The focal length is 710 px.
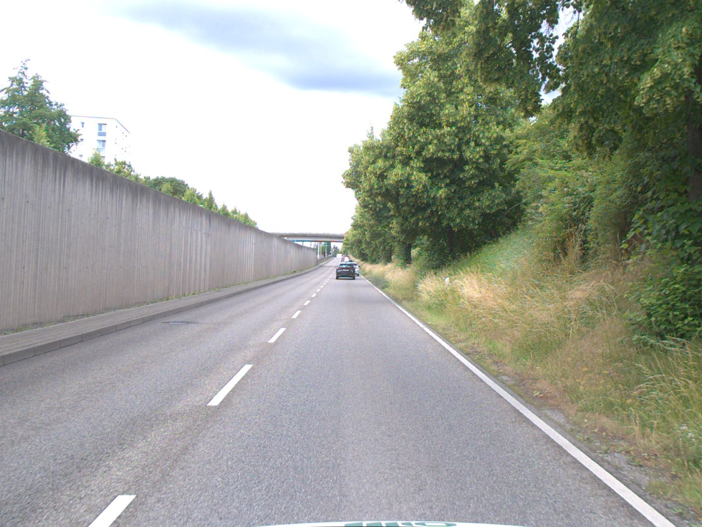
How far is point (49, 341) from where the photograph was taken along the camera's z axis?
39.3 ft

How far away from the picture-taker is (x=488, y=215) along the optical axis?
26.7 meters

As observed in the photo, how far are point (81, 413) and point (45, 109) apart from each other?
65269 millimetres

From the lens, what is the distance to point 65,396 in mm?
8115

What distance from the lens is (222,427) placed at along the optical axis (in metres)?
6.67

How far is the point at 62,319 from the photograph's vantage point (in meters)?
14.8

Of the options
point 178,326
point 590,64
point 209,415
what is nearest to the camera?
point 209,415

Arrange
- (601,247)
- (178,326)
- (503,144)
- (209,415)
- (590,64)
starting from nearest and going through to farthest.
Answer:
(209,415), (590,64), (601,247), (178,326), (503,144)

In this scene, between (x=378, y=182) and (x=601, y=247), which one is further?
(x=378, y=182)

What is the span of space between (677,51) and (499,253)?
16117 millimetres

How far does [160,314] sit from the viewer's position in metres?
18.7

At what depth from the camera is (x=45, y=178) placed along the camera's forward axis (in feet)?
44.9

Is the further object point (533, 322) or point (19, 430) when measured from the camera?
point (533, 322)

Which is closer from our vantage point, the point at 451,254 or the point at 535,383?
the point at 535,383

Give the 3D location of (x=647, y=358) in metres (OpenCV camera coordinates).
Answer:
(3.42, 1.04, 8.09)

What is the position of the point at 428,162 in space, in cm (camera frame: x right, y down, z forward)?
(299, -369, 2708)

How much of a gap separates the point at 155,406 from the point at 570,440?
13.9 ft

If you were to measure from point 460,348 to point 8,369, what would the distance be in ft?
24.5

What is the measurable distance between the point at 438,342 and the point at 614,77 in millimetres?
7007

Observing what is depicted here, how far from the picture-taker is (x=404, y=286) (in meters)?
34.5

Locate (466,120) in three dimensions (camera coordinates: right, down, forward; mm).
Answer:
(4268, -5035, 26141)

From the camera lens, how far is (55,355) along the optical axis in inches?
446

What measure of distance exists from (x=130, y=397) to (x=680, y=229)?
22.6ft
